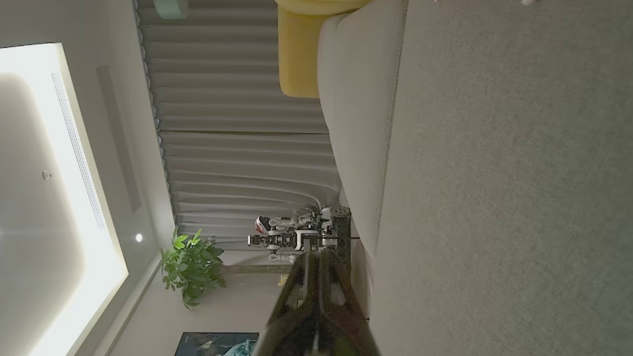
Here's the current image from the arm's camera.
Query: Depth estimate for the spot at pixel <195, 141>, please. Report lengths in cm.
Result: Approximately 389.0 cm.
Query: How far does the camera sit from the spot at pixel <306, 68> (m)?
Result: 2.682 m.
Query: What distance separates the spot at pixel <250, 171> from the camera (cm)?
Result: Roughly 403.3 cm.
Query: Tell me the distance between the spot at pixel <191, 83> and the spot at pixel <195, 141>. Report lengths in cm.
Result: Somewhere around 60.9 cm.
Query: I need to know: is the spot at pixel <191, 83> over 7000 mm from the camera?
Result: No
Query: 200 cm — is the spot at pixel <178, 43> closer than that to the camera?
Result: No
